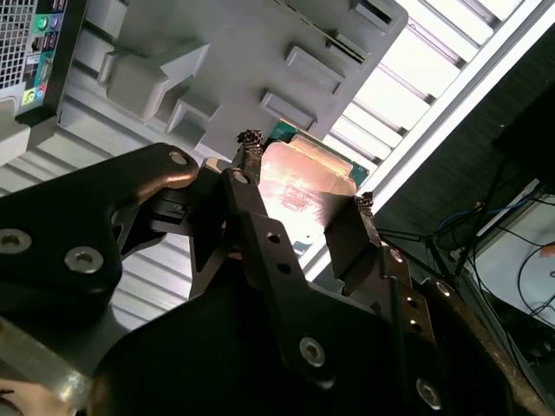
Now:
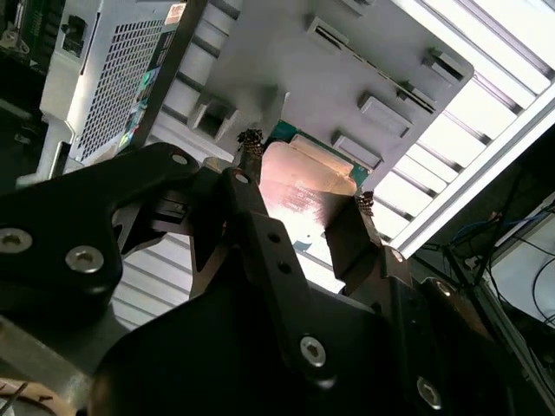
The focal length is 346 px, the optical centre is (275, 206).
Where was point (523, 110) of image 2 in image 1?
[466, 64]
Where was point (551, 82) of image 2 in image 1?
[495, 31]
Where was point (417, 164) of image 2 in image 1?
[357, 127]
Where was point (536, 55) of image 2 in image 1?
[477, 0]
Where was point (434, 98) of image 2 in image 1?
[366, 49]
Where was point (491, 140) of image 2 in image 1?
[435, 99]
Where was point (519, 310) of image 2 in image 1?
[504, 302]
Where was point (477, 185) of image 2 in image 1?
[424, 150]
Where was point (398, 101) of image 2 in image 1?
[327, 53]
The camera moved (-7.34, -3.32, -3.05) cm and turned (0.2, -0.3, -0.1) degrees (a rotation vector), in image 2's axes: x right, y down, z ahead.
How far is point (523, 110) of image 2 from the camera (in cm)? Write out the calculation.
Match in image 1: (466, 64)
Lens distortion: small
Without the rotation = (466, 64) rotated by (-0.2, 0.3, 0.1) degrees = (468, 65)
Disparity in x = 468 − 523 = -55 px
Pixels from centre = 468 − 275 = 193 px
Depth = (focal length × move right − pixels from centre × move ahead) ÷ disparity = (346 × (-7.34) − 193 × (-3.05)) ÷ (-55) = (-2539.64 − (-588.65)) ÷ (-55) = -1950.99 ÷ (-55) = 35.5 cm
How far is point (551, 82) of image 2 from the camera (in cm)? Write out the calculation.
Match in image 1: (495, 31)
Lens distortion: small
Without the rotation = (495, 31) rotated by (-0.2, 0.3, 0.1) degrees = (497, 32)
Disparity in x = 497 − 551 = -54 px
Pixels from centre = 497 − 275 = 222 px
Depth = (focal length × move right − pixels from centre × move ahead) ÷ disparity = (346 × (-7.34) − 222 × (-3.05)) ÷ (-54) = (-2539.64 − (-677.1)) ÷ (-54) = -1862.54 ÷ (-54) = 34.5 cm
